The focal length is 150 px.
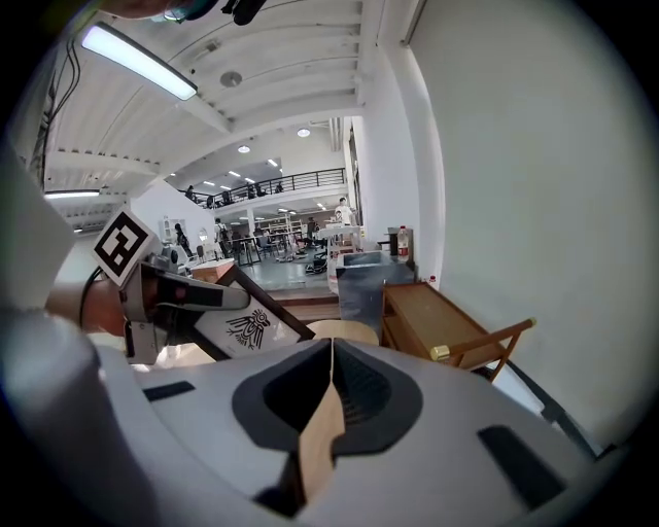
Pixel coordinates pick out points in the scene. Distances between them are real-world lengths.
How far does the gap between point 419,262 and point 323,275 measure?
6.200ft

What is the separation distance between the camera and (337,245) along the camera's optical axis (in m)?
2.58

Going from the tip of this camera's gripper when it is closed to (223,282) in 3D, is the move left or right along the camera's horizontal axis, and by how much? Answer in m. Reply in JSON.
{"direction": "left", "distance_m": 0.123}

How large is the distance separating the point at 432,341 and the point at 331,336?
0.59 meters

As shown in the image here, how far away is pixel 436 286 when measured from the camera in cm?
93.2

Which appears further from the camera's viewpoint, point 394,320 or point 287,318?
point 394,320

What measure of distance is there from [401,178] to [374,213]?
1.16 meters

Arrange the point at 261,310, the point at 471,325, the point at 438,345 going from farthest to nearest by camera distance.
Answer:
the point at 471,325 → the point at 438,345 → the point at 261,310

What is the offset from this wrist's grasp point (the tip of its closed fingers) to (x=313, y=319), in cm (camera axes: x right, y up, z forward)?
(-21.2, -62.2, 169.5)

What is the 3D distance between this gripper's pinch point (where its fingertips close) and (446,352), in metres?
0.33

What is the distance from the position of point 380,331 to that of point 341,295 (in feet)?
1.38

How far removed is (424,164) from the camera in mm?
776

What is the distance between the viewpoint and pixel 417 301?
738 millimetres

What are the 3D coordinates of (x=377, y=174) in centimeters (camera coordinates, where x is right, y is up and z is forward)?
(54.6, 106.6, 168.4)

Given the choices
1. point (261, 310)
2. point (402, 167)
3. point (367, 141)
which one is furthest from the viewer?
point (367, 141)

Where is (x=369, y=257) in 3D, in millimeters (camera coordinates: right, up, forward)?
(344, 51, 1414)

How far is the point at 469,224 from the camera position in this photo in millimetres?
647

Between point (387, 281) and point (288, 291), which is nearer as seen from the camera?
point (387, 281)

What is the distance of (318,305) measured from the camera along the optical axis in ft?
6.83

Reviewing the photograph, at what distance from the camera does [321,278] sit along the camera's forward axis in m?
2.58

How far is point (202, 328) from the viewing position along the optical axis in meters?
0.14

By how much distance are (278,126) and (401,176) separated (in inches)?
79.13

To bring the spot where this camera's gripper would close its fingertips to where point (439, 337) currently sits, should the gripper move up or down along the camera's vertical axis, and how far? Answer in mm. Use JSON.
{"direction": "down", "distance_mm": 216}

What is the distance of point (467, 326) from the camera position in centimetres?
48.5

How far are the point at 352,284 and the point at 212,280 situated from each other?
2.17 m

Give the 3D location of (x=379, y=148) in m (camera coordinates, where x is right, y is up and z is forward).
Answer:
(0.512, 1.234, 1.420)

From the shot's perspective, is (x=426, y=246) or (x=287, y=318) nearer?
(x=287, y=318)
